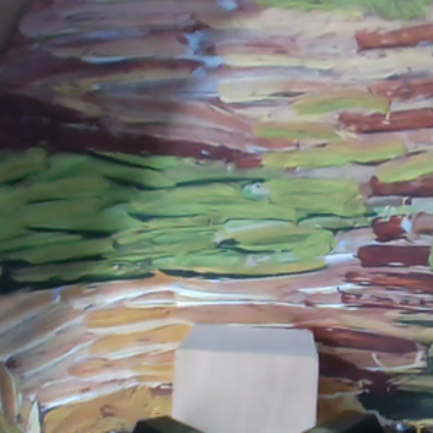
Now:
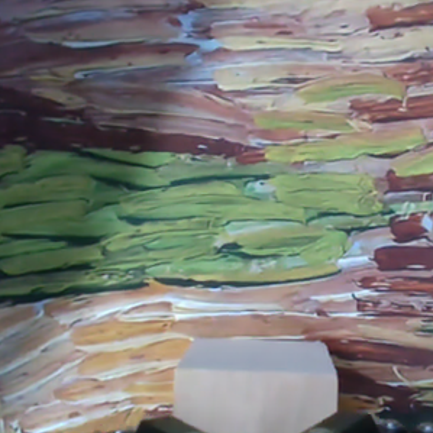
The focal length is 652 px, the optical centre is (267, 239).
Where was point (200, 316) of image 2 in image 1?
[200, 304]
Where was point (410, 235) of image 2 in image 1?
[390, 235]
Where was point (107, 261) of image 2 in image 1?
[118, 253]
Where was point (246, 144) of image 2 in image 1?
[245, 150]
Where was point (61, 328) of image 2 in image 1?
[75, 312]
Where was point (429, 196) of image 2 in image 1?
[408, 200]
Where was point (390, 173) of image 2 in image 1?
[373, 179]
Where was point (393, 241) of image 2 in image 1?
[375, 240]
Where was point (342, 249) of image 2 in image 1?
[329, 247]
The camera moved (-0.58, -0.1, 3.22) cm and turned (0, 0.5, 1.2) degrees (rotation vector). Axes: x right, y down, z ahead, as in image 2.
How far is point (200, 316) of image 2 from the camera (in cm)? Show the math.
In image 1: (200, 304)
Lens distortion: small
Corrected for the turn = (200, 304) rotated by (0, -0.5, -1.2) degrees = (196, 306)
Parallax in y = 306 - 316 = -10 px
Pixels from centre = 306 - 239 = 67 px
Depth = (focal length · move down - pixels from centre · move ahead) / parallax = (652 · (-0.1) - 67 · 3.22) / (-10) = (-65.2 - 215.74) / (-10) = -280.94 / (-10) = 28.1 cm
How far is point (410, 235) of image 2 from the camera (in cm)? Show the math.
In image 1: (390, 235)
Lens distortion: small
Corrected for the turn = (390, 235) rotated by (0, -0.5, -1.2) degrees = (384, 232)
Parallax in x = 384 - 410 = -26 px
Pixels from centre = 384 - 267 = 117 px
Depth = (focal length · move right - pixels from centre · move ahead) / parallax = (652 · (-0.58) - 117 · 3.22) / (-26) = (-378.16 - 376.74) / (-26) = -754.9 / (-26) = 29.0 cm
